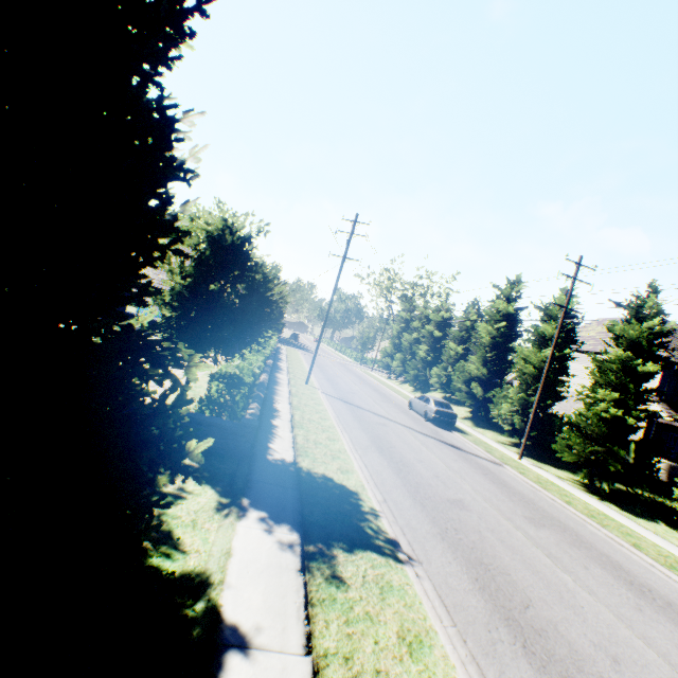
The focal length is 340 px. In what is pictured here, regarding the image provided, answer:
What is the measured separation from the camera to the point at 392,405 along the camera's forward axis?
2588cm

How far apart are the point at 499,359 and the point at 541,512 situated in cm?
1735

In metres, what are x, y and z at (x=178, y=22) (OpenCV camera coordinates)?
(-1.96, -3.87, 4.15)

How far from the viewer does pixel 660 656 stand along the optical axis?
237 inches

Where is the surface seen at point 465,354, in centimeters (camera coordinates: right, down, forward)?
(1230, 149, 3294)

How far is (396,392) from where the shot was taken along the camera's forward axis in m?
34.5

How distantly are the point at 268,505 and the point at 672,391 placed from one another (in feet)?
90.6

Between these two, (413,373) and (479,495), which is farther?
(413,373)

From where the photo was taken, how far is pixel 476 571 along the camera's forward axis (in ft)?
22.8

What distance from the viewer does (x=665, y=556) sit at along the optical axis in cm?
1075

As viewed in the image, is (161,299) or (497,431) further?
(497,431)

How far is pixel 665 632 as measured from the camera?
6773 millimetres

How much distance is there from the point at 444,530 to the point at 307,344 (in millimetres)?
72320

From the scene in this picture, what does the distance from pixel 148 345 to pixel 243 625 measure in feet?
11.8

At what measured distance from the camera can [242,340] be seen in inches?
377

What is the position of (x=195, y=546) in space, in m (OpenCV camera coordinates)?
(-2.25, 3.25, 5.32)

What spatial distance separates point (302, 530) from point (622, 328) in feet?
61.4

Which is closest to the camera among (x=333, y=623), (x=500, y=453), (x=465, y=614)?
(x=333, y=623)

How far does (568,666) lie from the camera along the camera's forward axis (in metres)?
5.14

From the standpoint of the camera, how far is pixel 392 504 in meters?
8.88

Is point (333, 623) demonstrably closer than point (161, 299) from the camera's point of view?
Yes

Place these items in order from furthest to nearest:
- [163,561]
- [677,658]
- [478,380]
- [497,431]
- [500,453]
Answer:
[478,380] > [497,431] > [500,453] > [677,658] > [163,561]

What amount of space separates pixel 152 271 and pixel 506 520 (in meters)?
29.0
